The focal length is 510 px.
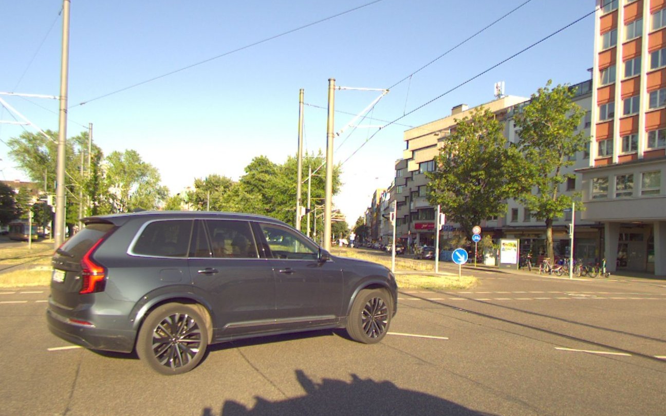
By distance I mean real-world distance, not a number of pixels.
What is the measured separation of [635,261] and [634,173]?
792 centimetres

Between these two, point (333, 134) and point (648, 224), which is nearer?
point (333, 134)

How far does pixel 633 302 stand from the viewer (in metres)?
14.0

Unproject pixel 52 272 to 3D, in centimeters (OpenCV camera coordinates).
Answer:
(-298, 66, 515)

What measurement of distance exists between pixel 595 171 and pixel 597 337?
128 ft

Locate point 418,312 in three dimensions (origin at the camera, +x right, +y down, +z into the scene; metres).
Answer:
(1.72, 2.05, 10.48)

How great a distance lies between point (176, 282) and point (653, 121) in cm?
4312

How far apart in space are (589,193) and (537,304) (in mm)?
34862

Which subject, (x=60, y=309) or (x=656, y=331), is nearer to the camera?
(x=60, y=309)

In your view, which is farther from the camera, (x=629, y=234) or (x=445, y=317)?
(x=629, y=234)

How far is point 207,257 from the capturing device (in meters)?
5.71

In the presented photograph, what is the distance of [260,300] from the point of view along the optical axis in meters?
5.96

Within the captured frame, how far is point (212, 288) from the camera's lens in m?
5.54

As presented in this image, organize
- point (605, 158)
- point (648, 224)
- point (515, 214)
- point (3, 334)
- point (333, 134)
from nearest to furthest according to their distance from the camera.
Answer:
1. point (3, 334)
2. point (333, 134)
3. point (605, 158)
4. point (648, 224)
5. point (515, 214)

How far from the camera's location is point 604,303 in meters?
13.5

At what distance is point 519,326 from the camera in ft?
30.4

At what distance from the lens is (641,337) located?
8639 mm

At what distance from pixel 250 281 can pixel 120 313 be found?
5.02 feet

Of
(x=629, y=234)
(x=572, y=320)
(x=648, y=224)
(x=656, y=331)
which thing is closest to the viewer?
(x=656, y=331)

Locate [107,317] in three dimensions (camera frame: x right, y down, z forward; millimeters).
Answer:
(-2217, 1029, 4796)

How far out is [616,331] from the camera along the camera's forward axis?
9.29 metres

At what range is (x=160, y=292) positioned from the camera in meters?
5.16

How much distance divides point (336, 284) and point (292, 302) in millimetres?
759
